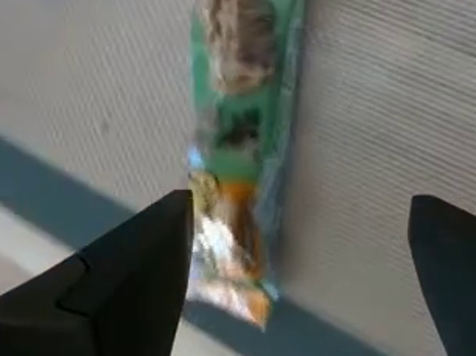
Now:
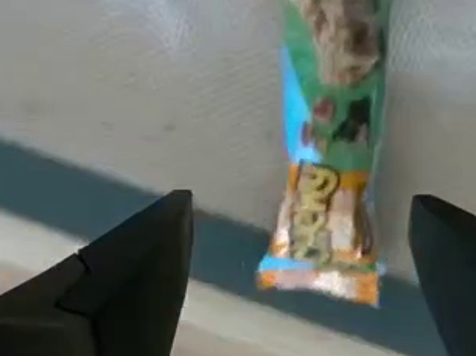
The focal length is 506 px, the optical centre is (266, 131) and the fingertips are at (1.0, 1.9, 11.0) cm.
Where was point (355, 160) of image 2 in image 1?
[238, 170]
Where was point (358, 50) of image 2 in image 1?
[247, 61]
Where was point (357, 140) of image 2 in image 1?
[241, 150]
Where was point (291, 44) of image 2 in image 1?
[194, 53]
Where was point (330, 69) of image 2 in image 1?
[219, 77]
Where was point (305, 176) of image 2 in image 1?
[194, 182]
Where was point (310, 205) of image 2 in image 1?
[198, 213]
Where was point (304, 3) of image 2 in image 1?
[205, 15]
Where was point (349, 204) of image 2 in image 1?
[228, 214]
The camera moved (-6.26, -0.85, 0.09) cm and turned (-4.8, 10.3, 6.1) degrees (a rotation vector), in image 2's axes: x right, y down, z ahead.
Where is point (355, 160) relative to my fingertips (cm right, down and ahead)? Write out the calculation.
In image 1: (238, 170)
Lens distortion: small
With the camera's turn undone = (238, 170) rotated by (4.8, -10.3, -6.1) degrees = (147, 136)
Shift in x = 147 - 355 = -208 px
Pixels from centre = 147 - 266 = -119 px
Depth = (focal length × move right - pixels from centre × move ahead) / shift = (506 × (-6.26) - (-119) × 0.09) / (-208) = (-3167.56 - (-10.71)) / (-208) = -3156.85 / (-208) = 15.2 cm
Right of the camera = (x - centre x) × depth / focal length = (355 - 266) × 15.2 / 506 = 2.7 cm
Down from the camera = (y - centre y) × depth / focal length = (160 - 131) × 15.2 / 506 = 0.9 cm
Offset = (right, down, depth) - fingertips = (2.7, 0.9, 15.2) - (1.0, 1.9, 11.0) = (1.7, -1.0, 4.2) cm
Between the fingers? no
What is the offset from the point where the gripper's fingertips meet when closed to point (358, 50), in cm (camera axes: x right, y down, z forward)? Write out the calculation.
In image 1: (247, 61)
Lens distortion: small
With the camera's turn undone = (247, 61) rotated by (4.8, -10.3, -6.1) degrees = (143, 22)
Shift in x = 143 - 358 = -215 px
Pixels from centre = 143 - 266 = -123 px
Depth = (focal length × move right - pixels from centre × move ahead) / shift = (506 × (-6.26) - (-123) × 0.09) / (-215) = (-3167.56 - (-11.07)) / (-215) = -3156.49 / (-215) = 14.7 cm
Right of the camera = (x - centre x) × depth / focal length = (358 - 266) × 14.7 / 506 = 2.7 cm
Down from the camera = (y - centre y) × depth / focal length = (50 - 131) × 14.7 / 506 = -2.4 cm
Offset = (right, down, depth) - fingertips = (2.7, -2.4, 14.7) - (1.0, 1.9, 11.0) = (1.7, -4.3, 3.7) cm
Between the fingers? no
